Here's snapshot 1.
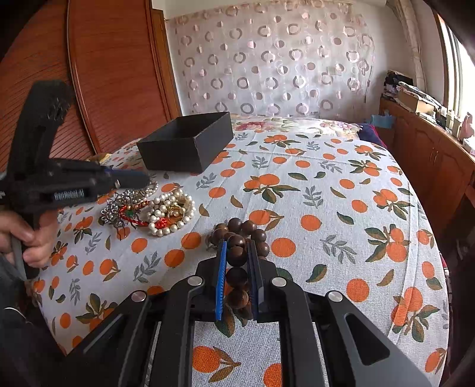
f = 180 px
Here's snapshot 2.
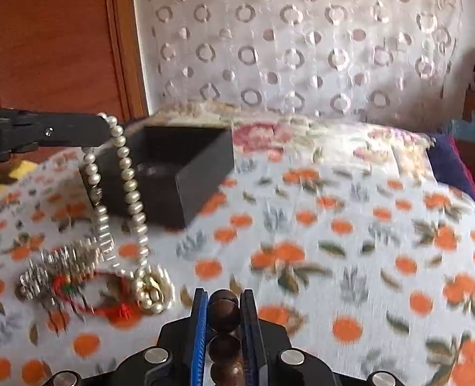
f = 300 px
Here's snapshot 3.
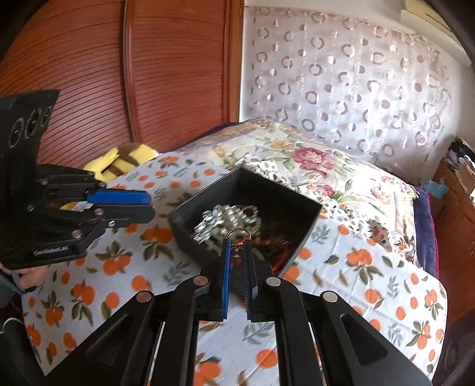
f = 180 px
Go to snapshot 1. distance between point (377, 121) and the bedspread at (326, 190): 169.6 cm
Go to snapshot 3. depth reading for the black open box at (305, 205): 20.7 cm
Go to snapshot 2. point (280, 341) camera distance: 8.4 cm
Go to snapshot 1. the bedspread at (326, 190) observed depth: 20.0 cm
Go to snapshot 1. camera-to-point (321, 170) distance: 23.1 cm
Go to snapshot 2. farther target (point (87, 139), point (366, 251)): point (366, 251)
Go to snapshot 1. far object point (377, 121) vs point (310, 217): point (377, 121)
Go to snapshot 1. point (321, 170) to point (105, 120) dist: 110.1 cm
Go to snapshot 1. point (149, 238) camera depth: 18.1 cm
